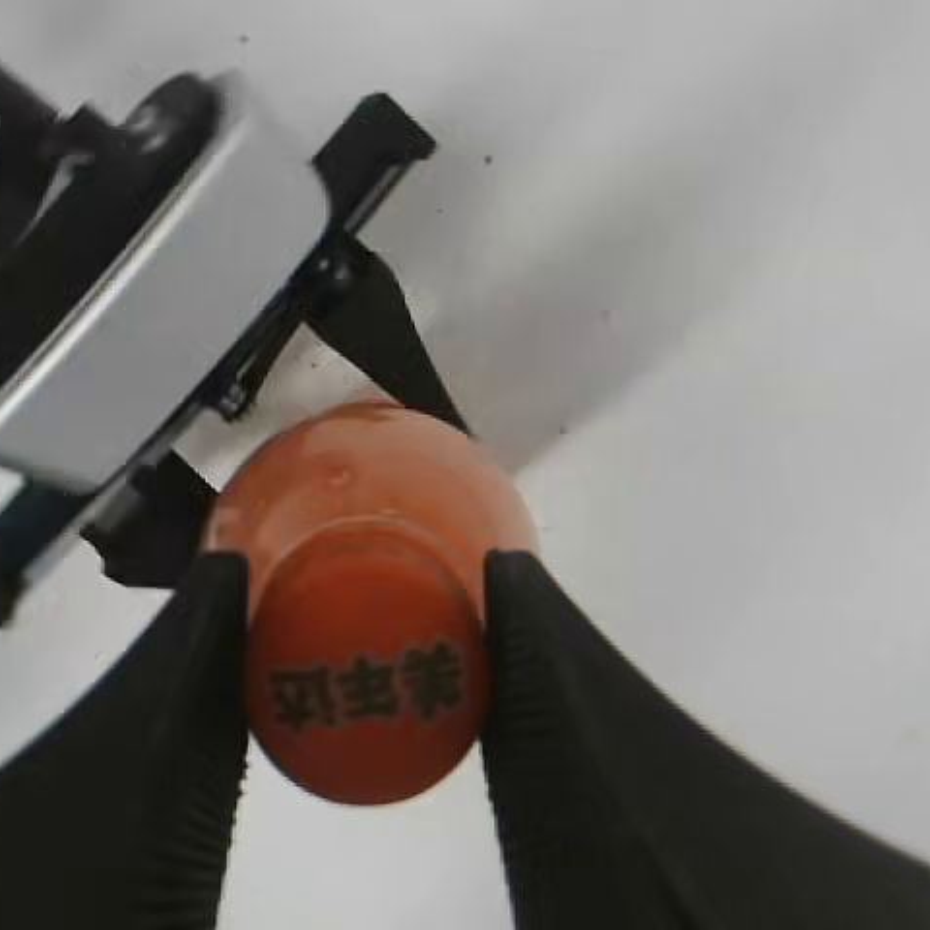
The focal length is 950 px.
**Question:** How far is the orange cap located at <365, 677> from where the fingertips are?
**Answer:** 1.8 cm

